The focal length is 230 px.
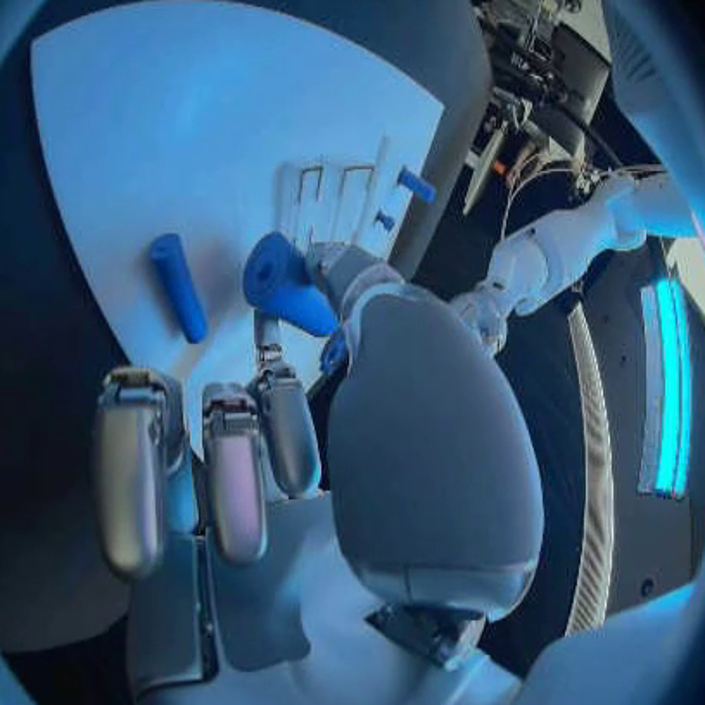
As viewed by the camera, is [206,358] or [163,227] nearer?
[163,227]

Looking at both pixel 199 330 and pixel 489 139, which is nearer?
pixel 199 330

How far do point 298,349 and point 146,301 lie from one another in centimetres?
19.8

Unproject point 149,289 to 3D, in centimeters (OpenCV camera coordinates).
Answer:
(-9.4, -2.5, 8.1)

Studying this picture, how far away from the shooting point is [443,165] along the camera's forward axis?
0.402m

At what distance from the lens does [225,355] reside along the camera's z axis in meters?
0.160

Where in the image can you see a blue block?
[280,284]

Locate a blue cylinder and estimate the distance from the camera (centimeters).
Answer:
(178, 285), 8.1 centimeters

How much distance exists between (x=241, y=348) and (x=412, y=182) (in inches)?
8.98

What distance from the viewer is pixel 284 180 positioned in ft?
0.405

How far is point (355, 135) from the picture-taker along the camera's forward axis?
152mm

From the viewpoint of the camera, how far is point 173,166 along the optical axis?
0.213 ft

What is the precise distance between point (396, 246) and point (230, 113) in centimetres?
39.2

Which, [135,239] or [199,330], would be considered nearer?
[135,239]

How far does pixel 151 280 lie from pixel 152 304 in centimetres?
1.1

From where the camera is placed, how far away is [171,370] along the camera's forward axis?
11.6cm

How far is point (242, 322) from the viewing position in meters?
0.160

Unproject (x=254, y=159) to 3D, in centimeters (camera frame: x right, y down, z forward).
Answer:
(-4.8, -8.1, 9.8)

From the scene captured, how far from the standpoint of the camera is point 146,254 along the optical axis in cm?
7.2
